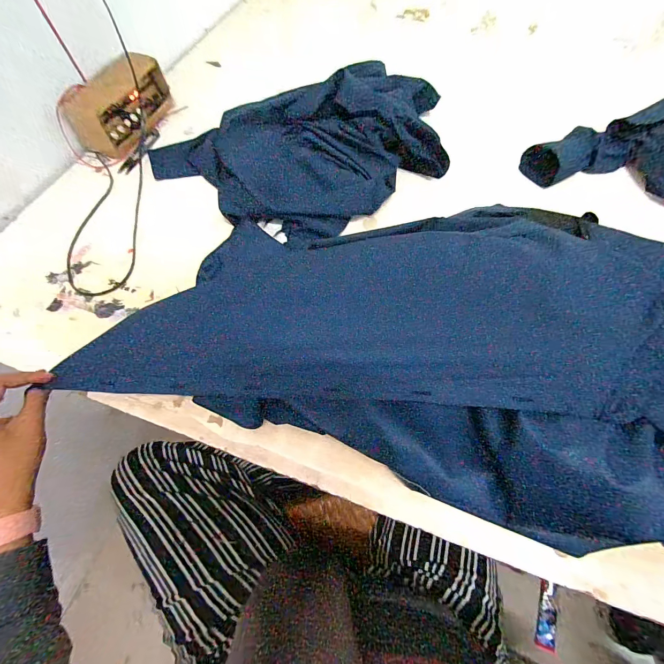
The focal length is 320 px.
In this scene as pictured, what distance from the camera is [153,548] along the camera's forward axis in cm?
46.8

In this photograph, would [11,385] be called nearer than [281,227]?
Yes

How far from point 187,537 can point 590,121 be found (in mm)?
994

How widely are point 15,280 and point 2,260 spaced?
0.154 ft

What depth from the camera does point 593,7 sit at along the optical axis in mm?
718

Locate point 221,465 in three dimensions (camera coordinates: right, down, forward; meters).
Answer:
(-0.207, 0.249, 0.605)

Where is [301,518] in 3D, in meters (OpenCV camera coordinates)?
(-0.051, 0.314, 0.546)

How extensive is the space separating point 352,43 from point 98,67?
52.9 cm

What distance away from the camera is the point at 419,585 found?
1.403ft

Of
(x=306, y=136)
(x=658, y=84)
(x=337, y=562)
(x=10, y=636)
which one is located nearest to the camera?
(x=10, y=636)

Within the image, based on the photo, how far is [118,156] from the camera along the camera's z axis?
570 mm

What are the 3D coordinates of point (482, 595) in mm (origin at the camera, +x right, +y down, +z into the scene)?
(200, 350, 430)

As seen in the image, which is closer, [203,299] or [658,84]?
[203,299]

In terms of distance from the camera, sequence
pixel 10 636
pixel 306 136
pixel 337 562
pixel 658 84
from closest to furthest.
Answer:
1. pixel 10 636
2. pixel 337 562
3. pixel 306 136
4. pixel 658 84

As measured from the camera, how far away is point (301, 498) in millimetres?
594

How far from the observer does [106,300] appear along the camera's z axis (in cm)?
44.4

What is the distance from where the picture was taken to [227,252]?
1.512ft

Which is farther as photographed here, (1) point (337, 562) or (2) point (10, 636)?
(1) point (337, 562)

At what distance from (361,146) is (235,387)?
41.1cm

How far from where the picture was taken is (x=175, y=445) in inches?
24.00

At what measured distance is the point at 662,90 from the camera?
631mm

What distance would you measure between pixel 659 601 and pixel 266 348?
44.7 cm

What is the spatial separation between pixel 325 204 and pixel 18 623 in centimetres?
57.4
